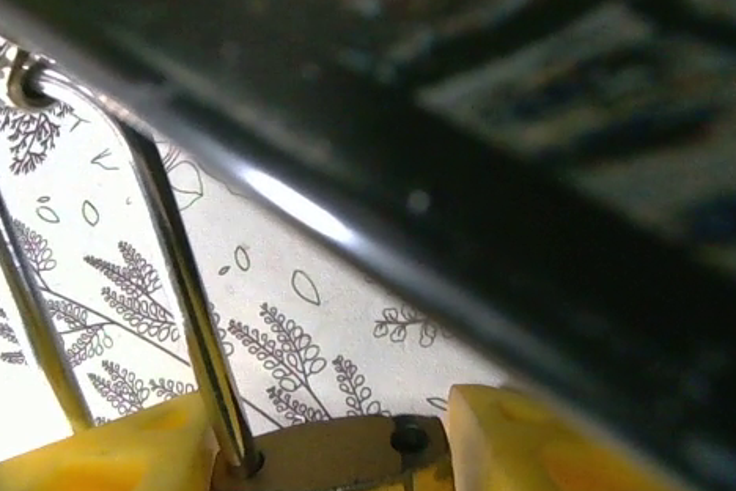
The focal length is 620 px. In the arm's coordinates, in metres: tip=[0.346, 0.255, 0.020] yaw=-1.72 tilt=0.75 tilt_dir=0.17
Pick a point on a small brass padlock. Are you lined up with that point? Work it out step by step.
Small brass padlock: pixel (349, 490)
Spot straight below the gripper: (342, 417)
Error right in the image ≈ 0.006 m
Error up in the image ≈ -0.006 m
Image right, in the arm's axes = (cos(yaw), sin(yaw)) = (cos(-1.72), sin(-1.72)) = (-0.149, -0.989)
Image up, in the arm's axes = (-sin(yaw), cos(yaw)) = (0.989, -0.149)
Move = error right × image right + error up × image up = 0.006 × (-0.149, -0.989) + (-0.006) × (0.989, -0.149) = (-0.007, -0.005) m
Target = tip + move = (0.346, 0.255) + (-0.007, -0.005) = (0.339, 0.250) m
Distance to move = √((-0.007)² + (-0.005)²) = 0.009 m
Lined up (within 0.02 m)? 0.009 < 0.02, so yes
